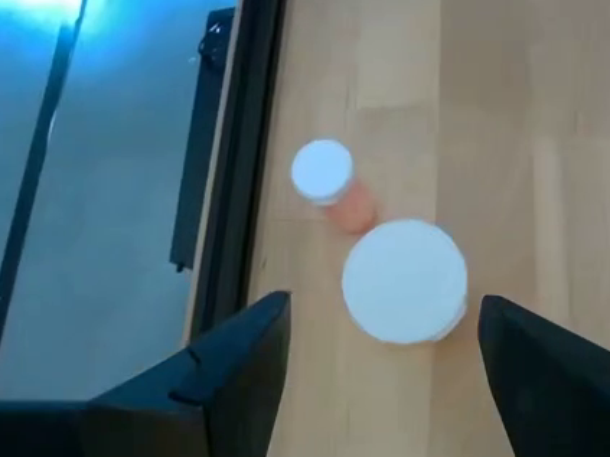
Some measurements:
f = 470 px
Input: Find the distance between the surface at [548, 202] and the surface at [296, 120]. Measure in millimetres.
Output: 146 millimetres.
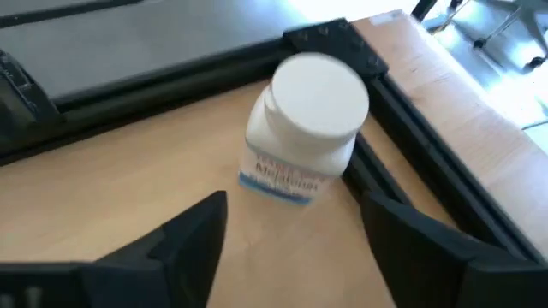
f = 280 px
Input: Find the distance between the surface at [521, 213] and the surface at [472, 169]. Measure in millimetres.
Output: 43 millimetres.
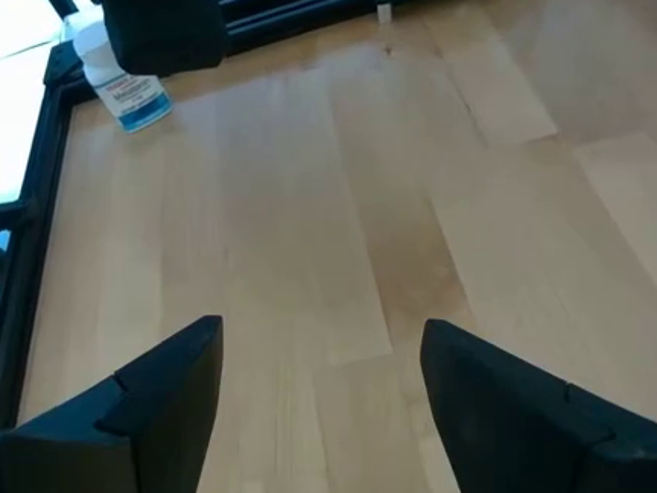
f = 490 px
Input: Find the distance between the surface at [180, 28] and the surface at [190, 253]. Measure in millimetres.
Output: 148 millimetres.
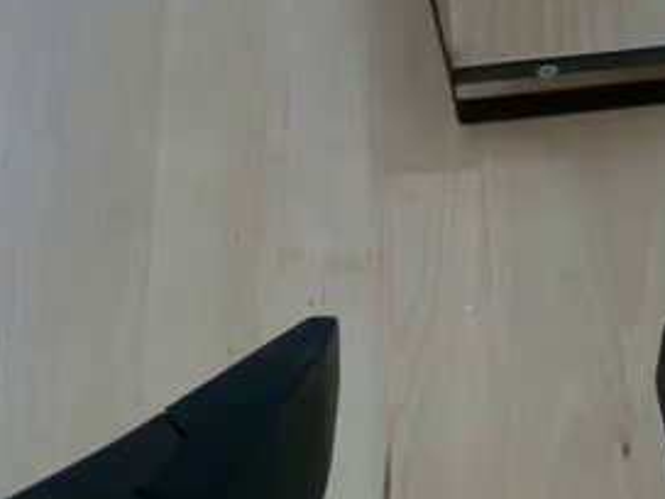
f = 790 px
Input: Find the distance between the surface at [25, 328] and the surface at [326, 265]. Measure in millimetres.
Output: 130 millimetres.
